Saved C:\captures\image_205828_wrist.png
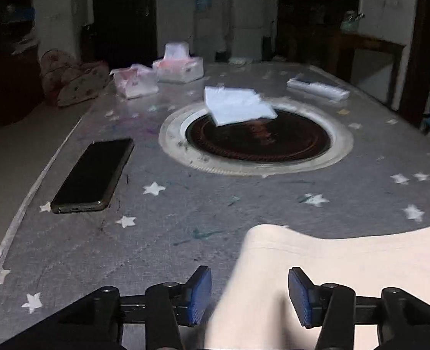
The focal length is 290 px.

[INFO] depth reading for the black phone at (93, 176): 1.1 feet.
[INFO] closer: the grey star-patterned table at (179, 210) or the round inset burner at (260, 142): The grey star-patterned table.
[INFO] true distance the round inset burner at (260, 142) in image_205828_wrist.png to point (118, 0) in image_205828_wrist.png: 15.5 feet.
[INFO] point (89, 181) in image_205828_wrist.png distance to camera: 1.1 feet.
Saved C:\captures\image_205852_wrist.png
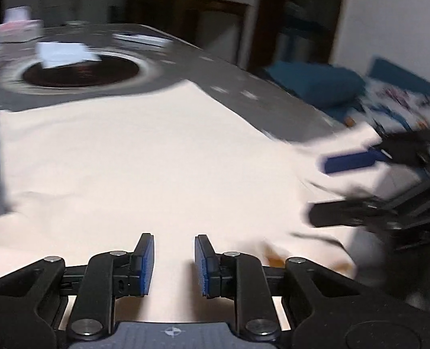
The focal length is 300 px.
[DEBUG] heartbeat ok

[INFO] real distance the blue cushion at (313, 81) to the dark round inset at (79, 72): 3.7 feet.
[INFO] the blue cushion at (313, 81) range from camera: 4.3 feet.
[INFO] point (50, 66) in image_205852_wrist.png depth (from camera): 1.6 feet.
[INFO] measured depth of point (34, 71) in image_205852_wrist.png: 1.5 feet.
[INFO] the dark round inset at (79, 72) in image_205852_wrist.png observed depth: 1.6 feet.
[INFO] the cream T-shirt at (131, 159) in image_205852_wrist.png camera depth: 0.9 feet.
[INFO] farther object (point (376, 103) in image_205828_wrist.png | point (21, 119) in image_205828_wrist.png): Point (21, 119) in image_205828_wrist.png.
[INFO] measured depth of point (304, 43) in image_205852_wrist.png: 10.4 feet.
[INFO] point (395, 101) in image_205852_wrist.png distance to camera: 4.5 feet.
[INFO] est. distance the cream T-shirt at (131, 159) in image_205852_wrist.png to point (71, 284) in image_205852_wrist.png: 0.6 feet.
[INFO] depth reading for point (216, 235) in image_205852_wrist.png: 0.7 feet.
